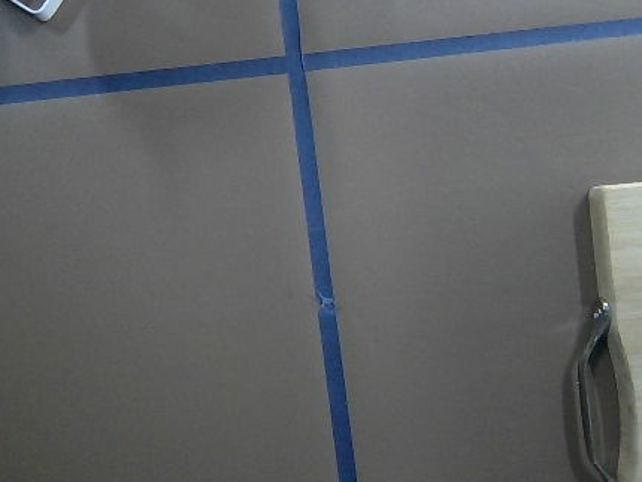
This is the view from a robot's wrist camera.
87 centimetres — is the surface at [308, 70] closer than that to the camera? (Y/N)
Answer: Y
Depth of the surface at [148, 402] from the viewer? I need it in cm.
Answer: 37.6 centimetres
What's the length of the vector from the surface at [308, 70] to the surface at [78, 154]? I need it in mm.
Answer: 134 millimetres
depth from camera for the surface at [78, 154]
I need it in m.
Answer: 0.373 metres
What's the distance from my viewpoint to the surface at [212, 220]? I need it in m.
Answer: 0.378 metres
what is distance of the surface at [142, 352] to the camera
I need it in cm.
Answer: 37.6 centimetres
